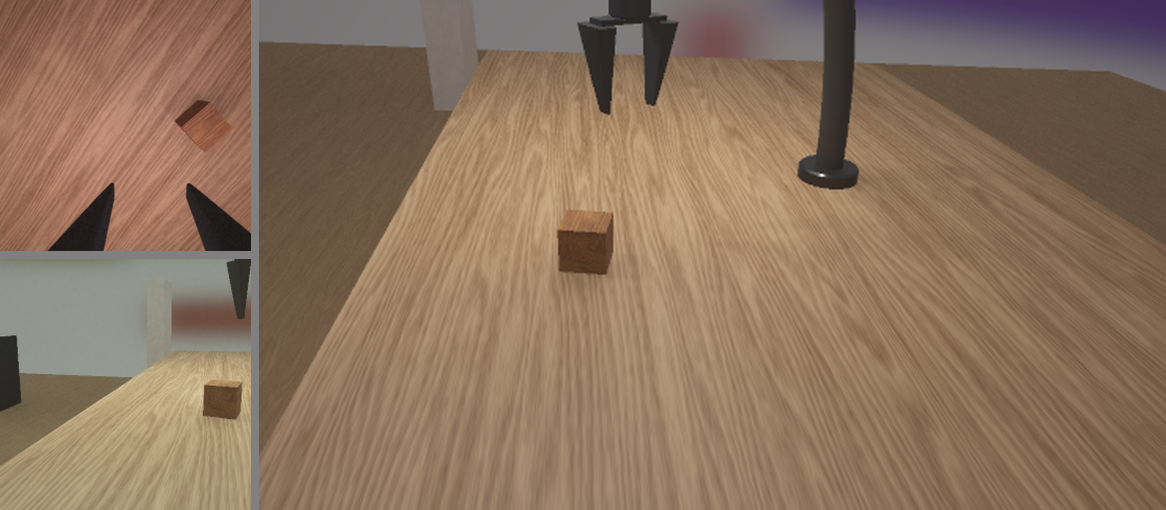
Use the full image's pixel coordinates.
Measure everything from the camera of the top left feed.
the block at (204, 124) depth (inches):
9.2
the point at (248, 117) camera depth (inches):
10.8
depth of the point at (177, 103) (inches):
11.0
distance from the point at (248, 117) to the block at (204, 124) (inches):
4.0
depth to the point at (74, 130) (inches):
11.8
